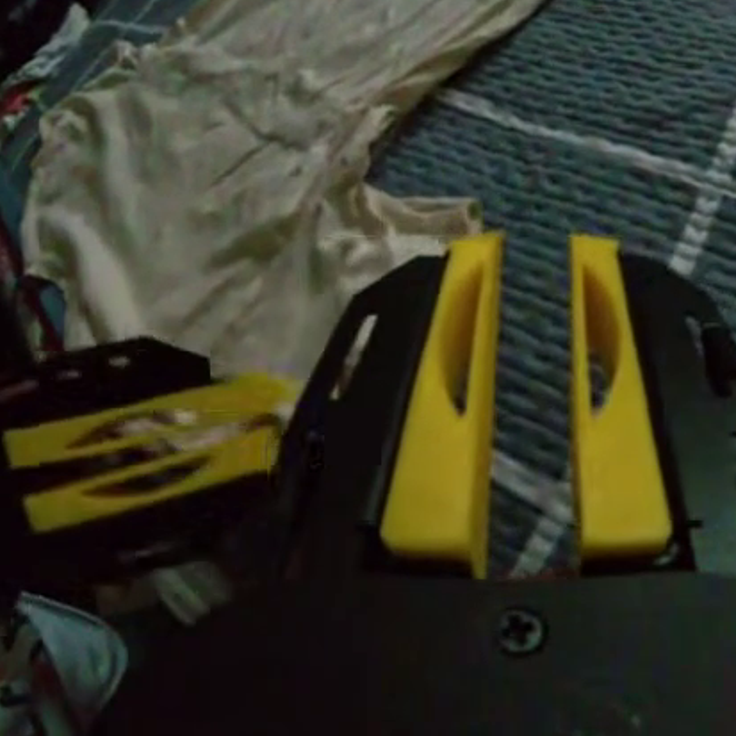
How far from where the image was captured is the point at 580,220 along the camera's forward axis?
23.2cm

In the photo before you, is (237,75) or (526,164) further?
(237,75)

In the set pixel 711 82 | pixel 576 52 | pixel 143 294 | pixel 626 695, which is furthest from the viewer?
pixel 143 294

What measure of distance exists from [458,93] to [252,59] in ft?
0.740

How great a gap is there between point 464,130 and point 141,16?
25.54 inches

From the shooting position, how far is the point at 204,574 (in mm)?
318

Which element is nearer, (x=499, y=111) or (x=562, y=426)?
(x=562, y=426)

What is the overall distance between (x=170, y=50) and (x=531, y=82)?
427 mm

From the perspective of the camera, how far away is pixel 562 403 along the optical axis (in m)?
0.218

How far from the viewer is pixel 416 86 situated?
301 millimetres

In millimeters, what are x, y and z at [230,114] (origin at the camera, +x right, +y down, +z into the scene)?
(-129, -202, 397)

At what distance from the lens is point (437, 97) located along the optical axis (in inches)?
11.95

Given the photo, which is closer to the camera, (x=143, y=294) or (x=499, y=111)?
(x=499, y=111)

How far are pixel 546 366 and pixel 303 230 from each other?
17.3 cm

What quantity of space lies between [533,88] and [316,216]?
161 millimetres

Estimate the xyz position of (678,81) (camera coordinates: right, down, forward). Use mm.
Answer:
(174, -167, 219)

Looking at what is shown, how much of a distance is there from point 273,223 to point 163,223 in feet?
0.407

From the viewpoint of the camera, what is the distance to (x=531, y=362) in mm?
230

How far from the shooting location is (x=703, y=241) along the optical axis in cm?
19.7

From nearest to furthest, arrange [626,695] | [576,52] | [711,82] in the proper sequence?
1. [626,695]
2. [711,82]
3. [576,52]

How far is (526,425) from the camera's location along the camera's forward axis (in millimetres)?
226

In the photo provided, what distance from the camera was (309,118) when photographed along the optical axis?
343 mm

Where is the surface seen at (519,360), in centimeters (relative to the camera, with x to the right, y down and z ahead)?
(7.1, -0.2, 23.3)
